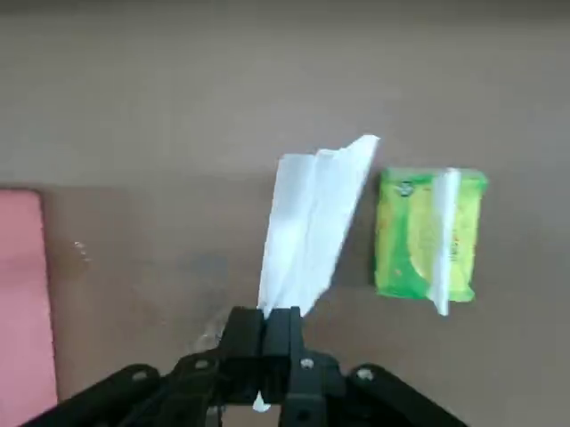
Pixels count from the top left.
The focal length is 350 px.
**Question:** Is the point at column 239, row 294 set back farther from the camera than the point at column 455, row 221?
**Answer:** yes

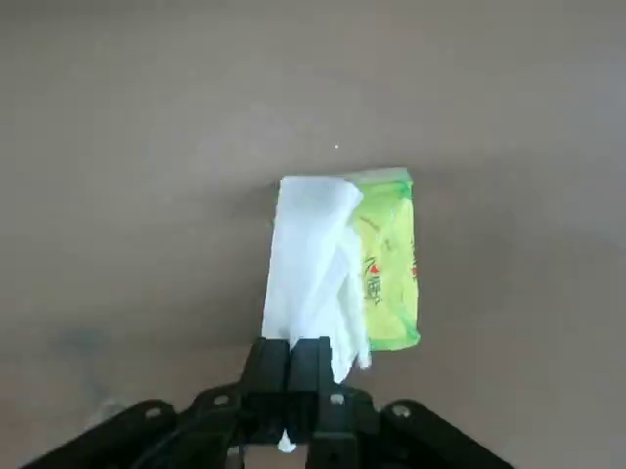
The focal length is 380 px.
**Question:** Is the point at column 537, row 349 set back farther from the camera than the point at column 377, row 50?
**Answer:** yes

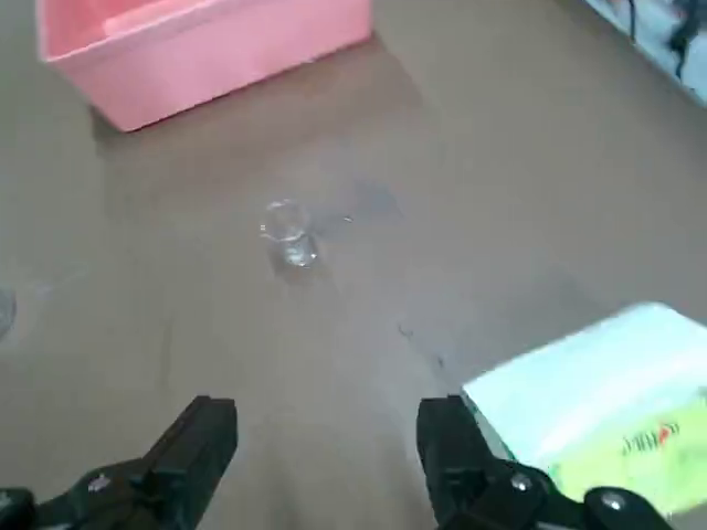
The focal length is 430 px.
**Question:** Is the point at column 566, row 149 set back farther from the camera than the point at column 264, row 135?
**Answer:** no

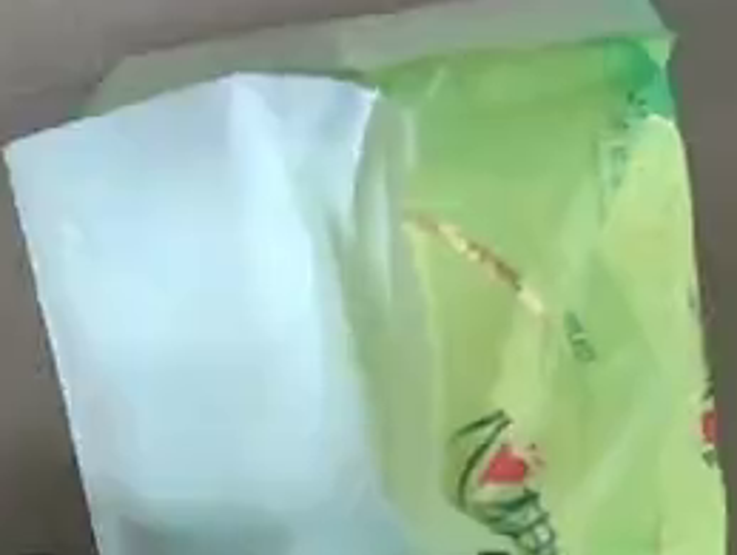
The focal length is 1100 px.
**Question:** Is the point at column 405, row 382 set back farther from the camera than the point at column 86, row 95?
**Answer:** no

